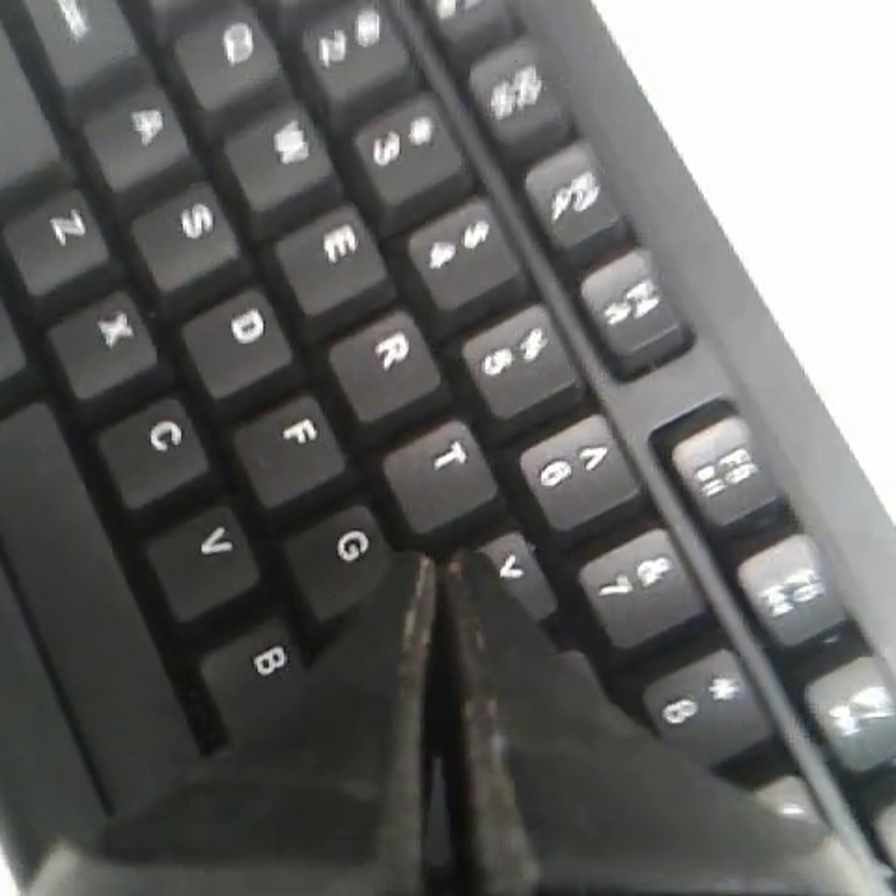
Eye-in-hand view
Input: How far is the keyboard located at 228,303 in front of your fingers, counting only the gripper's forward direction?
(A) 73 millimeters (B) 42 millimeters (C) 219 millimeters (D) 126 millimeters
Output: B
Input: Calculate the tool-frame translation, excluding approach, that aligns the gripper with the keyboard located at 228,303.
(A) right by 32 millimeters, down by 39 millimeters (B) left by 32 millimeters, down by 39 millimeters (C) right by 32 millimeters, up by 39 millimeters (D) left by 32 millimeters, up by 39 millimeters
Output: D
